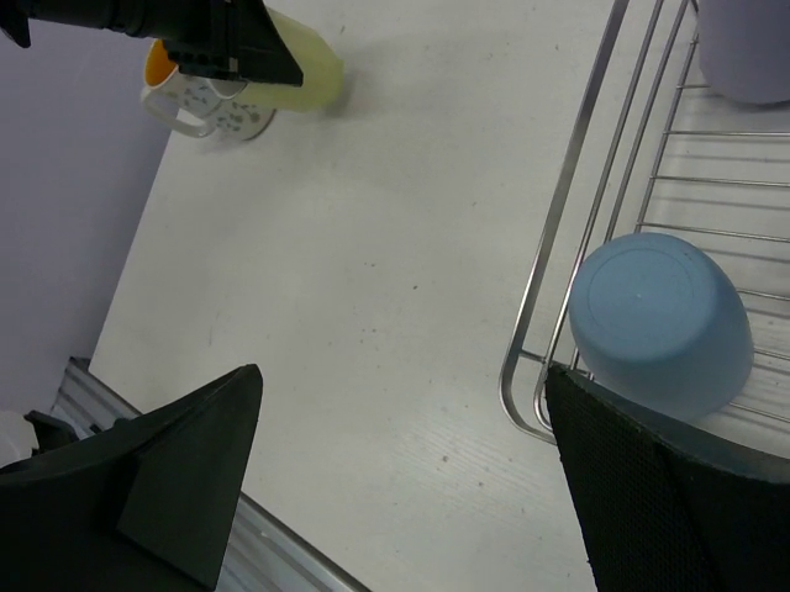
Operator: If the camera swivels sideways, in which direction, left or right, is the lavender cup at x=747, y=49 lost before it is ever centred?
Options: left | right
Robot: left
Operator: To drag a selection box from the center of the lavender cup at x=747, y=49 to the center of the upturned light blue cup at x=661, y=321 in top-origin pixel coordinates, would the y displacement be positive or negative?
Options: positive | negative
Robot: positive
